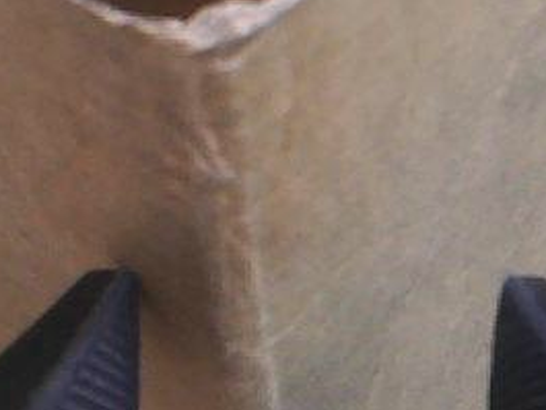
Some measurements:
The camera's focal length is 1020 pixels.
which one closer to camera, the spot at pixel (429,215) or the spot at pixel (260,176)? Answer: the spot at pixel (260,176)
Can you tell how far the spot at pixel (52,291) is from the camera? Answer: 14.9cm
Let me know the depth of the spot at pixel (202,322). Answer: 12.0cm
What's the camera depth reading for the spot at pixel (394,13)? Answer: 10.3cm
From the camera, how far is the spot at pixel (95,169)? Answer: 11.2cm
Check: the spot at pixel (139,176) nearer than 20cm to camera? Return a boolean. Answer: true
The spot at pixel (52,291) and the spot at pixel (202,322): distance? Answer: 3.7cm
